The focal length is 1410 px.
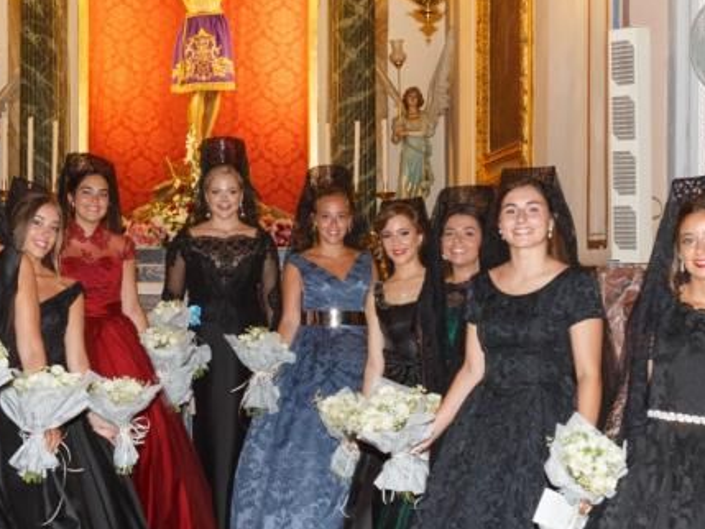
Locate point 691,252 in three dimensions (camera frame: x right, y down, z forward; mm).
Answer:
(999, -34, 4242)

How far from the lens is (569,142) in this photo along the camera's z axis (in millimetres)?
8495

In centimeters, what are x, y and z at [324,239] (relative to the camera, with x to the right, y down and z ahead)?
(-15, -13, 740)

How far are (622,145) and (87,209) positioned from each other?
269 cm

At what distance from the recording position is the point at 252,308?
7.68 metres

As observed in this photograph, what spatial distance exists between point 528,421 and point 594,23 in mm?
3448

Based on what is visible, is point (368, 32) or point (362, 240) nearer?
point (362, 240)

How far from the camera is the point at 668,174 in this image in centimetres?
714

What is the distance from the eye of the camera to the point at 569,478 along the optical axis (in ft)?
13.7

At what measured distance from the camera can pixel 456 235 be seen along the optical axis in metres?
6.12

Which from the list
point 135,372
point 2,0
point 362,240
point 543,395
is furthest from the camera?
point 2,0

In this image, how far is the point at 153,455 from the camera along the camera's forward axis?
22.1ft

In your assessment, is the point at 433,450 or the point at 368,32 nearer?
the point at 433,450

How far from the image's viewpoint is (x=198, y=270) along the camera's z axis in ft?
25.1

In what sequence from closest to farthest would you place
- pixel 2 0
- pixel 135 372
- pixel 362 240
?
pixel 135 372
pixel 362 240
pixel 2 0

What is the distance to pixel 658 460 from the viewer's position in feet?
13.6

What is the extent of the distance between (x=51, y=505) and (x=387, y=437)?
1.31 m

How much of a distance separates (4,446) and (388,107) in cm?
751

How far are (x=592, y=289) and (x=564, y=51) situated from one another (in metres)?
3.93

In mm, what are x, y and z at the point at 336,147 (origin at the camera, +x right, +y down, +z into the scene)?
(-148, -1024, 12387)

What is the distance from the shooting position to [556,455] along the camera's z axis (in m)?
4.19

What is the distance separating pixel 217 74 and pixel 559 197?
8028 millimetres

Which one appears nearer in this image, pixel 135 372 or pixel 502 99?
pixel 135 372
